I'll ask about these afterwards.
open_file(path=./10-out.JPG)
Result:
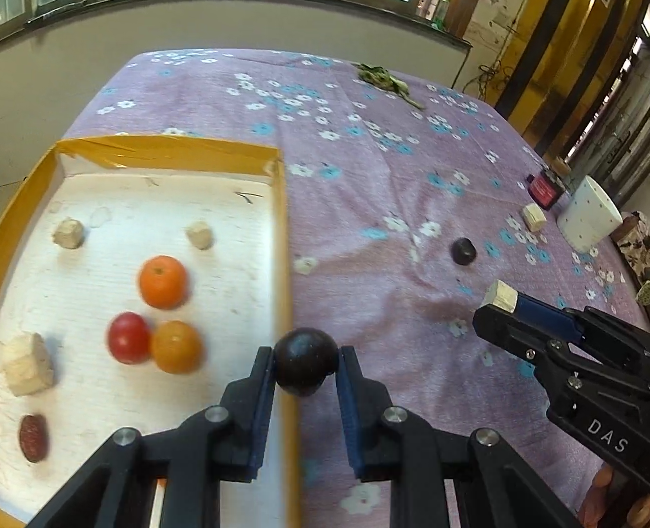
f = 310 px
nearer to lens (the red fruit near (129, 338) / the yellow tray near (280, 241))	red fruit
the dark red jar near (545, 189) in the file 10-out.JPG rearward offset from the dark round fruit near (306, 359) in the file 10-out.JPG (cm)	30.4
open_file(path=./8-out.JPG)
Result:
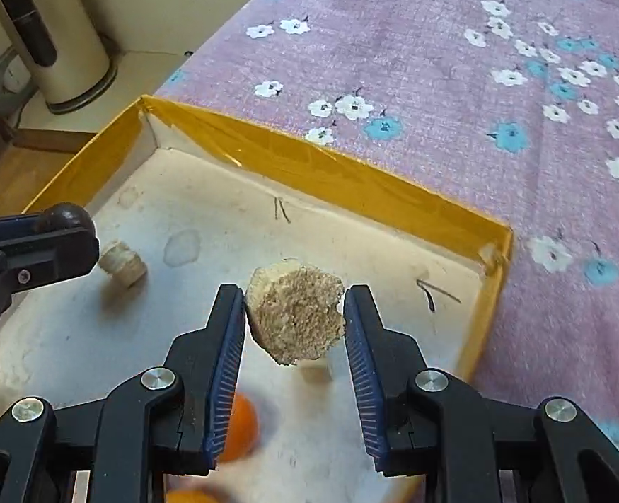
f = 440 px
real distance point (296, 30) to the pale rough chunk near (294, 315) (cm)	30.4
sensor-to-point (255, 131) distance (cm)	22.1
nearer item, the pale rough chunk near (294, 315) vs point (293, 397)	pale rough chunk near (294, 315)
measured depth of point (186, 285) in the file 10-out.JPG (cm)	18.7
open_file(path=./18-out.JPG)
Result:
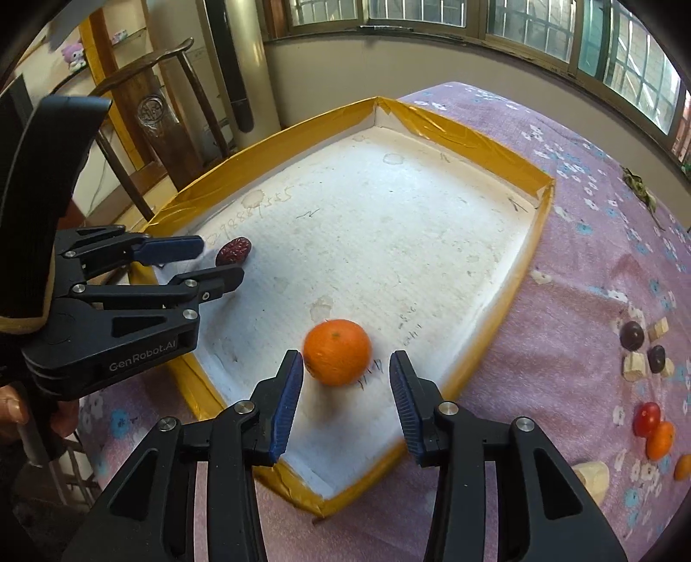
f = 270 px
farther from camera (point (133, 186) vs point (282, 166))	point (133, 186)
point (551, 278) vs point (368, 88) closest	point (551, 278)
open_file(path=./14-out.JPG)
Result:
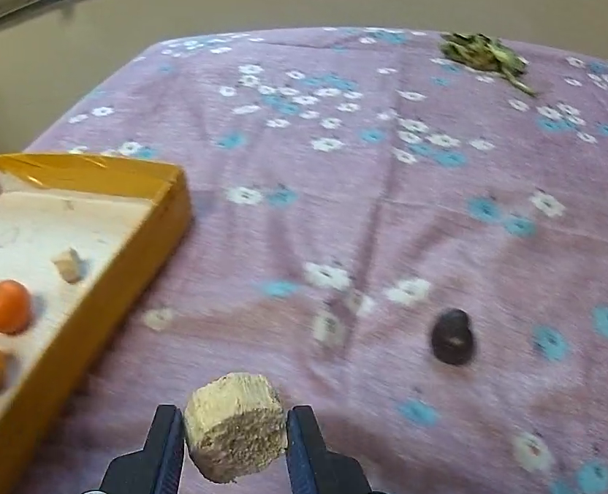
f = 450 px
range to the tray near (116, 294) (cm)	23.5
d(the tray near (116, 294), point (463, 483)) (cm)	20.4
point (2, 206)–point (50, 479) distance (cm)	28.3
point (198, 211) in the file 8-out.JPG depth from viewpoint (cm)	24.5
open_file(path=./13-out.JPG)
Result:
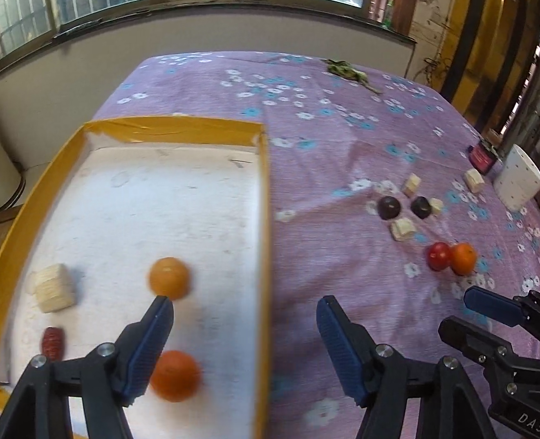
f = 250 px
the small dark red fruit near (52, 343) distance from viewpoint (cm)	11.7
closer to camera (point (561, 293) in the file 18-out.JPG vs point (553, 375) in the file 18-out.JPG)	point (553, 375) in the file 18-out.JPG
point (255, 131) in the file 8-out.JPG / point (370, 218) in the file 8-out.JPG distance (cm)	7.5
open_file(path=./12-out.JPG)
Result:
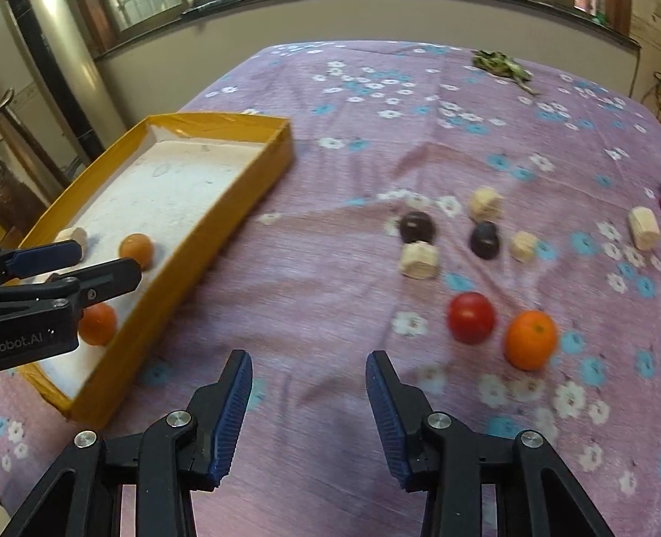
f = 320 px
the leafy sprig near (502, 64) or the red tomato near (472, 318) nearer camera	red tomato
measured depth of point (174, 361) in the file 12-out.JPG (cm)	19.4
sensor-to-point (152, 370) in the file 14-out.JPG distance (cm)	22.0
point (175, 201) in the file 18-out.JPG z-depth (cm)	17.6
